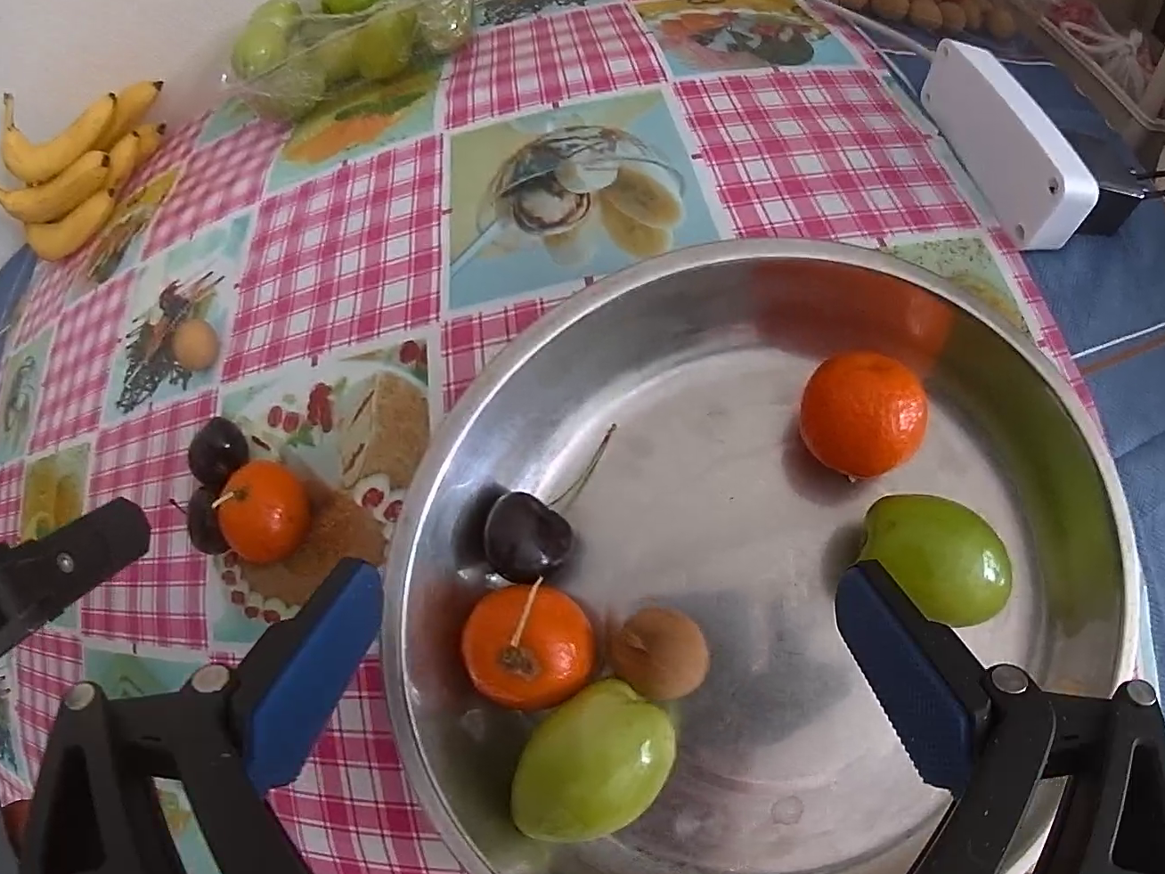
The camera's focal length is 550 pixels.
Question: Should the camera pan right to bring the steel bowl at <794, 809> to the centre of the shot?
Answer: yes

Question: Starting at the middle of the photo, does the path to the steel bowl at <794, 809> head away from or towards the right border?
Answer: towards

